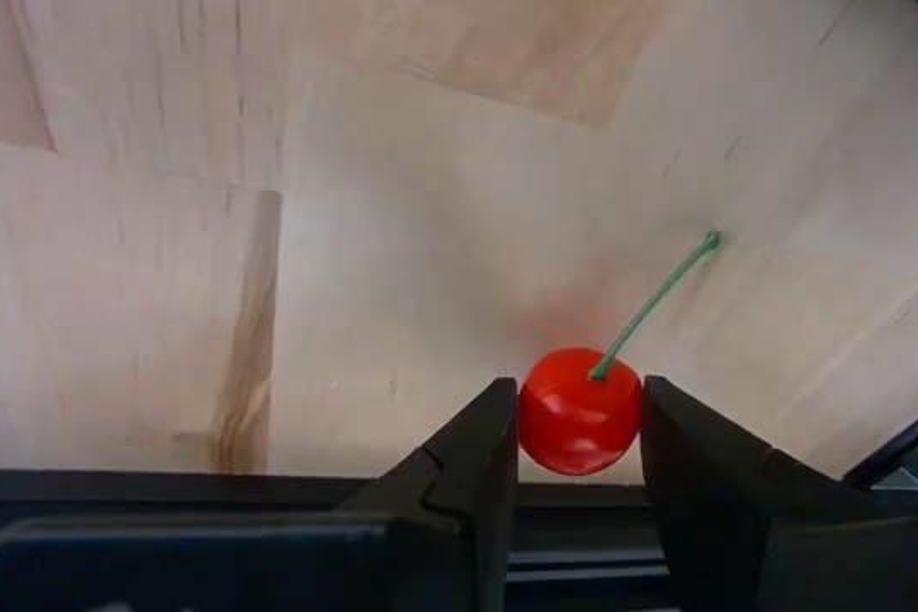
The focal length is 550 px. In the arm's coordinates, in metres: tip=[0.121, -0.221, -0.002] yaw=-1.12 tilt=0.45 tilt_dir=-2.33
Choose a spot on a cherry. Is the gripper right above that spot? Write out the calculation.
Cherry: at (580, 396)
Going straight down, the gripper lands at: (588, 406)
Offset right in the picture ≈ -0.004 m
Offset up in the picture ≈ 0.011 m
Picture right, in the arm's axes = (cos(yaw), sin(yaw)) = (cos(-1.12), sin(-1.12)) = (0.436, -0.900)
Picture up, in the arm's axes = (-sin(yaw), cos(yaw)) = (0.900, 0.436)
Move = offset right * picture right + offset up * picture up = -0.004 * (0.436, -0.900) + 0.011 * (0.900, 0.436) = (0.008, 0.008) m
New position = tip + move = (0.121, -0.221) + (0.008, 0.008) = (0.129, -0.213) m
Distance to move = sqrt(0.008^2 + 0.008^2) = 0.011 m
Lined up (within 0.02 m)? 0.011 < 0.02, so yes
